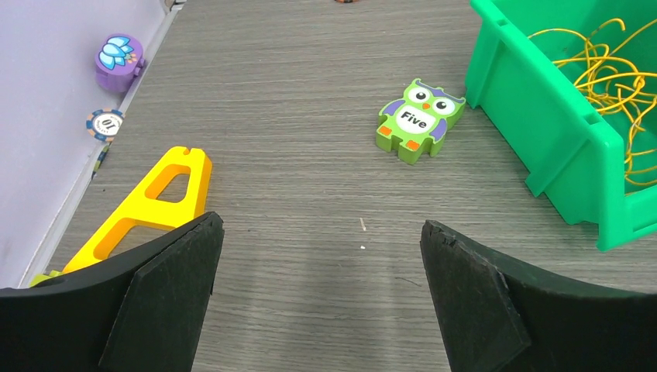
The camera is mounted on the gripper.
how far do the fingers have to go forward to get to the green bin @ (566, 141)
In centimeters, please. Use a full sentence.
Along the gripper's pointing direction, the green bin lies ahead of the fingertips by 6.0 cm.

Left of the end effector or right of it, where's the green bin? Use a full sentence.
In the photo, the green bin is found to the right of the gripper.

